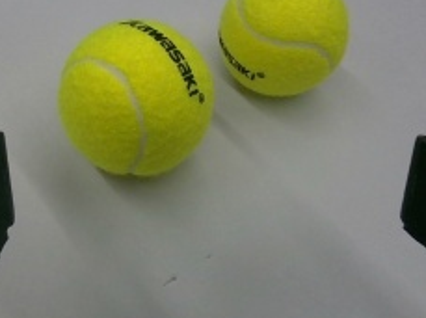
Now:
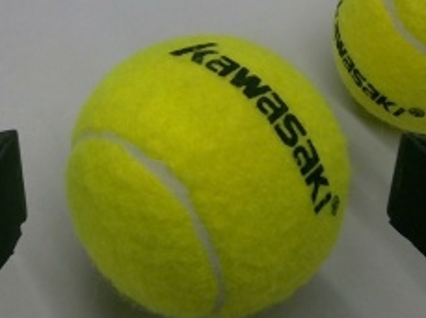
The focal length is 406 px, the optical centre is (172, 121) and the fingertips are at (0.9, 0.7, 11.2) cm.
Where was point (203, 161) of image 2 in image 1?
[134, 64]
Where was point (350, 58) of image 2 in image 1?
[225, 47]
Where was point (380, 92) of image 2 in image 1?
[241, 64]
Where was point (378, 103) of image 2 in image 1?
[242, 73]
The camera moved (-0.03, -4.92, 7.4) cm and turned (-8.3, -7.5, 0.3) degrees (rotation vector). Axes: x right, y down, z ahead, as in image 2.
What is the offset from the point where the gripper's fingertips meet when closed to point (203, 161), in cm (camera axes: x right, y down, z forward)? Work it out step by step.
Match in image 1: (134, 64)
Lens distortion: small
With the camera's turn undone = (134, 64) rotated by (8.3, 7.5, -0.3) degrees = (187, 3)
Disparity in y = 3 - 161 = -158 px
Pixels from centre = 3 - 121 = -118 px
Depth = (focal length * move down - pixels from centre * move ahead) / disparity = (406 * (-4.92) - (-118) * 7.4) / (-158) = (-1997.52 - (-873.2)) / (-158) = -1124.32 / (-158) = 7.1 cm
Right of the camera = (x - centre x) * depth / focal length = (203 - 172) * 7.1 / 406 = 0.5 cm
Down from the camera = (y - centre y) * depth / focal length = (161 - 121) * 7.1 / 406 = 0.7 cm
Offset = (right, down, depth) - fingertips = (0.5, 0.7, 7.1) - (0.9, 0.7, 11.2) = (-0.4, 0.0, -4.1) cm
Would closing now pinch that exact spot? maybe
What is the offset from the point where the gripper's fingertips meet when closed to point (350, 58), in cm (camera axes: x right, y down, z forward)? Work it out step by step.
Match in image 1: (225, 47)
Lens distortion: small
With the camera's turn undone = (225, 47) rotated by (8.3, 7.5, -0.3) degrees = (283, -19)
Disparity in y = -19 - 58 = -77 px
Pixels from centre = -19 - 121 = -140 px
Depth = (focal length * move down - pixels from centre * move ahead) / disparity = (406 * (-4.92) - (-140) * 7.4) / (-77) = (-1997.52 - (-1036)) / (-77) = -961.52 / (-77) = 12.5 cm
Right of the camera = (x - centre x) * depth / focal length = (350 - 172) * 12.5 / 406 = 5.5 cm
Down from the camera = (y - centre y) * depth / focal length = (58 - 121) * 12.5 / 406 = -1.9 cm
Offset = (right, down, depth) - fingertips = (5.5, -1.9, 12.5) - (0.9, 0.7, 11.2) = (4.6, -2.6, 1.3) cm
Would closing now pinch that exact spot? no
